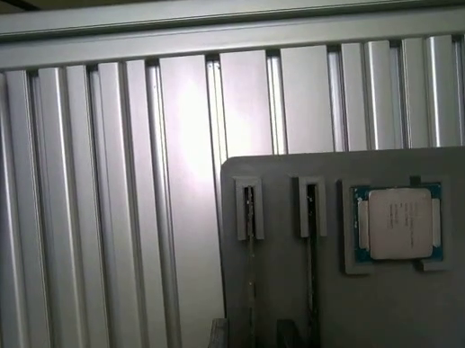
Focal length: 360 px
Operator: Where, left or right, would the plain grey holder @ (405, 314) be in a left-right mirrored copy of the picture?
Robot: left
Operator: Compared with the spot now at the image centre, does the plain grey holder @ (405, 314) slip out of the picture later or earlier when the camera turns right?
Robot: later
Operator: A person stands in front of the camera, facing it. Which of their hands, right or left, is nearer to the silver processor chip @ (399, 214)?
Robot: left
